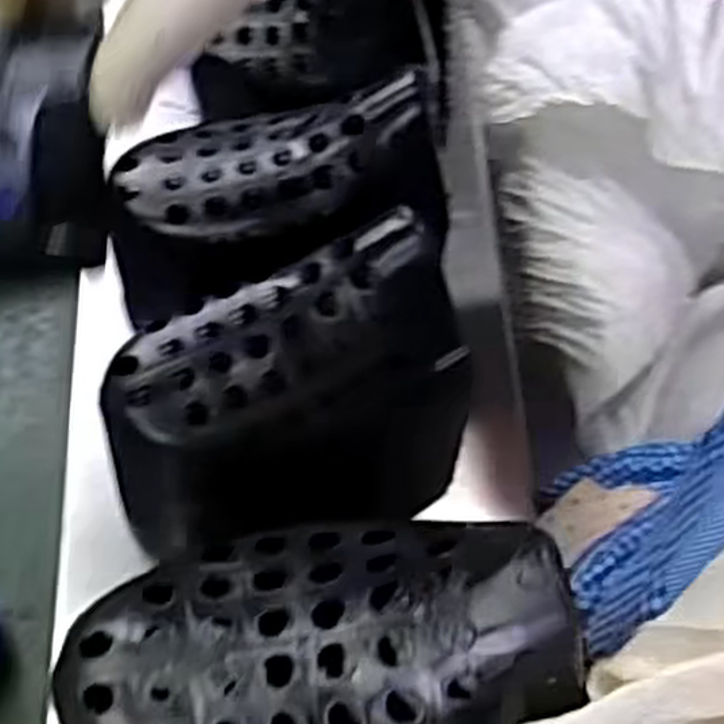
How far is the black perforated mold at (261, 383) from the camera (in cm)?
47.0
